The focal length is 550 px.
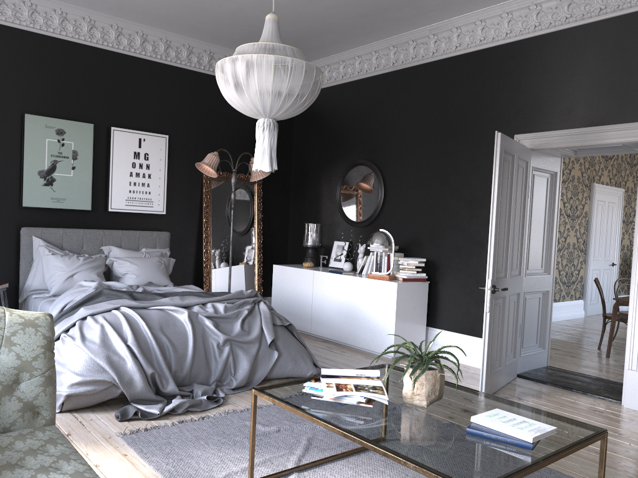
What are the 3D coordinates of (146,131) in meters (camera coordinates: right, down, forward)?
(-2.23, -1.54, 7.16)

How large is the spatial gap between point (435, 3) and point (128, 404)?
4964mm

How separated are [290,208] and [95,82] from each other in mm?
3362

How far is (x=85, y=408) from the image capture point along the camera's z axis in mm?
4201

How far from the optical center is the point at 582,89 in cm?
528

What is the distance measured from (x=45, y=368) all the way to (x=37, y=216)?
14.0 ft

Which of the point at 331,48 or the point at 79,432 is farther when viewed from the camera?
the point at 331,48

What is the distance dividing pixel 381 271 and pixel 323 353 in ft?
4.08

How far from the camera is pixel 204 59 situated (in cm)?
762

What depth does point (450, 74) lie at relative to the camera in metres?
6.45

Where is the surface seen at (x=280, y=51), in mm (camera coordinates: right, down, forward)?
(-263, -1363, 3785)

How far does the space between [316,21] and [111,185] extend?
323cm

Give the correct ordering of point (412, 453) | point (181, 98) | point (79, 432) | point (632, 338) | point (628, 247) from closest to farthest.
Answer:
point (412, 453)
point (79, 432)
point (632, 338)
point (181, 98)
point (628, 247)

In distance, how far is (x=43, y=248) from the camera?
20.3ft

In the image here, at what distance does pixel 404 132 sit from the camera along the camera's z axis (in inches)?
275

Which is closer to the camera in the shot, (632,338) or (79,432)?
(79,432)

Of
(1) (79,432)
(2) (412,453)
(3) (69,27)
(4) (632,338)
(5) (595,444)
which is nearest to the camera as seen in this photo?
(2) (412,453)

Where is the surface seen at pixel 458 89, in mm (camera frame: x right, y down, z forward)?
(1609, -1843, 6354)

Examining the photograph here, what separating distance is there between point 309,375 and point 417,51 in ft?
13.6

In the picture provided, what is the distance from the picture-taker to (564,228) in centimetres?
983

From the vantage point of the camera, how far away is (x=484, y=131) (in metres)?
6.09

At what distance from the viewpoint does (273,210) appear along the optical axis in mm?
8597
